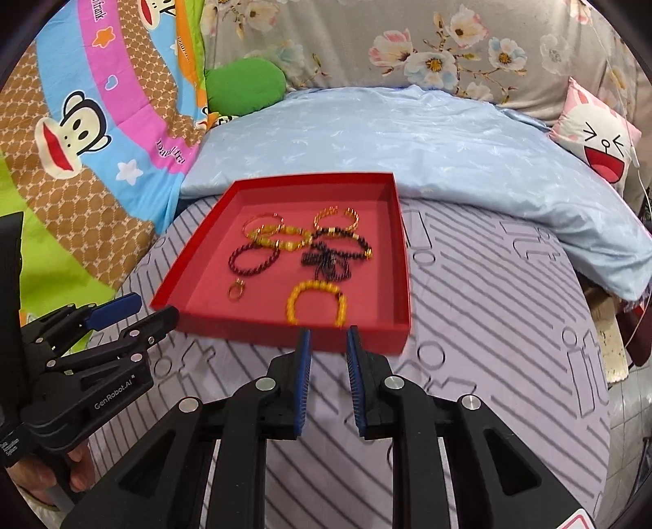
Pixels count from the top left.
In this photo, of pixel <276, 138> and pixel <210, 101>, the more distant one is pixel <210, 101>.
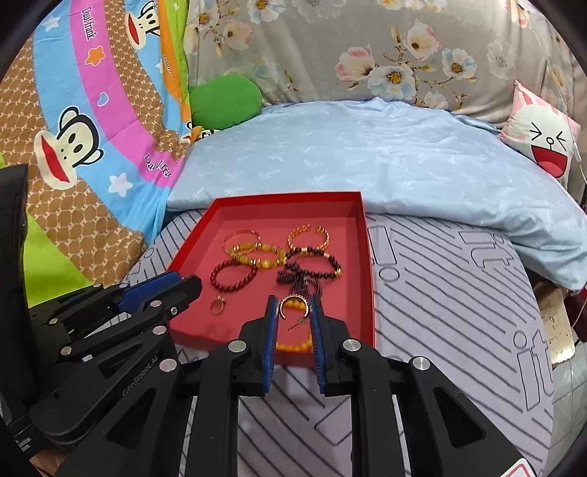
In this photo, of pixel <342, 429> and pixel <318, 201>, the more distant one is pixel <318, 201>.
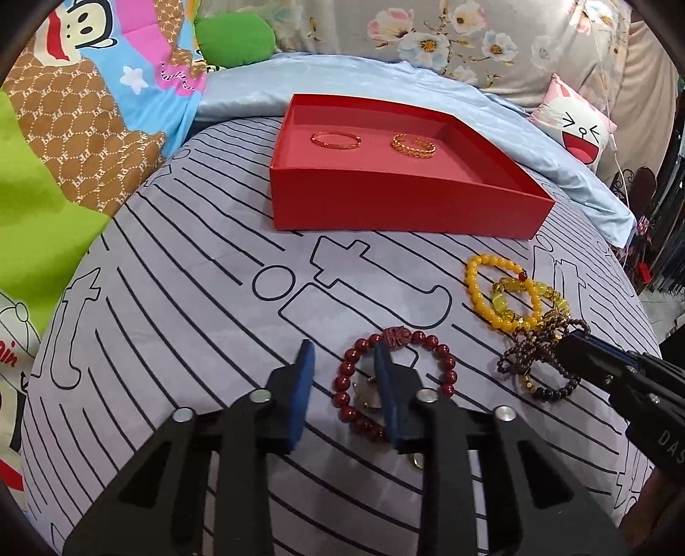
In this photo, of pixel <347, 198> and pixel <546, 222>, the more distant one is pixel <546, 222>.
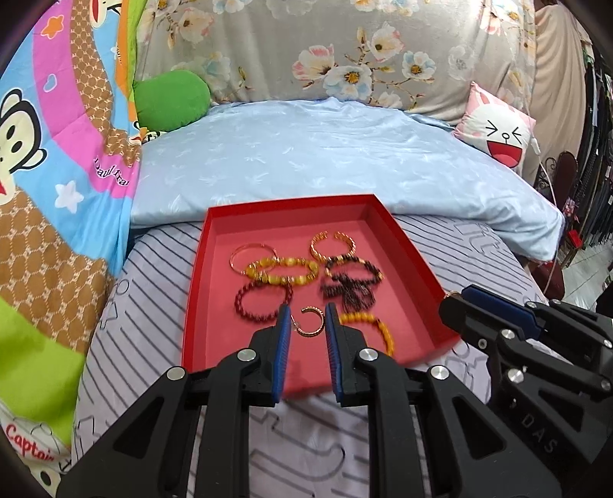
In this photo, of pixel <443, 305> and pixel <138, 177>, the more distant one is pixel <138, 177>.
